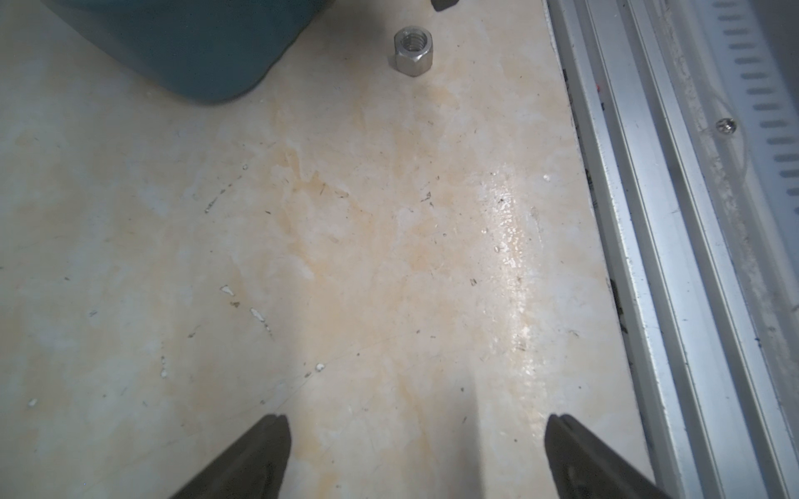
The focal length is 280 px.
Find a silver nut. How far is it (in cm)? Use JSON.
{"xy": [412, 38], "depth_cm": 17.5}
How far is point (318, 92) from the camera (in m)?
0.176
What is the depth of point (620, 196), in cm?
16.2
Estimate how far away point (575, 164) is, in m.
0.167
